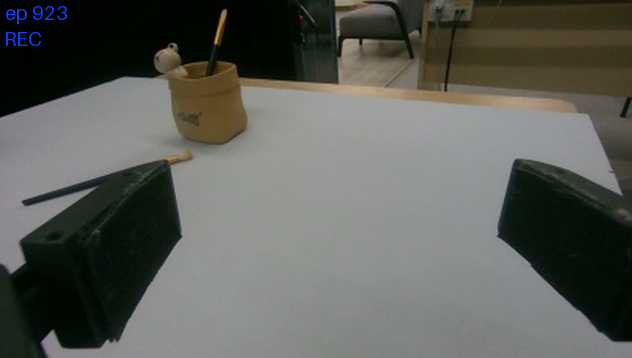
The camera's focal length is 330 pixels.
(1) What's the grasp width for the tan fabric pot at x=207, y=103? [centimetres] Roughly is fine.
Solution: 8 cm
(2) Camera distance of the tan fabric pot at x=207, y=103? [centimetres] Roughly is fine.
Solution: 35 cm
